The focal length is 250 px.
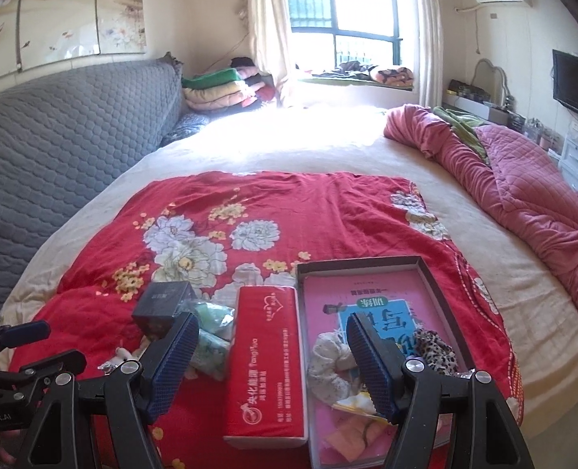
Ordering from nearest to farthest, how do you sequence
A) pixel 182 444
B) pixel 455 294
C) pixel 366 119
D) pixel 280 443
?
pixel 280 443 < pixel 182 444 < pixel 455 294 < pixel 366 119

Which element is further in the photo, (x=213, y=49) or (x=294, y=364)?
(x=213, y=49)

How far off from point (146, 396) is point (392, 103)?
3.266 meters

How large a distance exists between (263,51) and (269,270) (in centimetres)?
260.7

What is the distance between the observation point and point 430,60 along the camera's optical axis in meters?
2.010

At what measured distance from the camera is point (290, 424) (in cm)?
16.8

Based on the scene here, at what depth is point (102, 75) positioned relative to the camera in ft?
2.565

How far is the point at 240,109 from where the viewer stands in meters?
1.746

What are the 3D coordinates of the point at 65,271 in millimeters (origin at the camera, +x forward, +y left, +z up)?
(430, 541, -80)

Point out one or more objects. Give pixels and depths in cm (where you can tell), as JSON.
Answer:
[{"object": "shallow grey tray", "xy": [357, 262], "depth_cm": 40.8}, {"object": "leopard scrunchie", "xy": [437, 352], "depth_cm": 24.3}, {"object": "red tissue pack", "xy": [267, 358], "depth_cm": 22.1}, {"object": "grey padded headboard", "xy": [34, 133]}, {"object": "white scrunchie", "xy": [331, 364], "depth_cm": 26.6}]

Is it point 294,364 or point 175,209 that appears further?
point 175,209

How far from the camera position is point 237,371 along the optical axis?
0.208 meters

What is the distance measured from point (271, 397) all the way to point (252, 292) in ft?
0.422

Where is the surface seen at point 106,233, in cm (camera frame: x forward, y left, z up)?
(53.2, 47.3, 0.9)

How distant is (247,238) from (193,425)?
14.45 inches

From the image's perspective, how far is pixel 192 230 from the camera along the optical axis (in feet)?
1.822

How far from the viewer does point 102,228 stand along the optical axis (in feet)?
1.782

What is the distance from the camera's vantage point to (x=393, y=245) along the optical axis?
0.467 metres
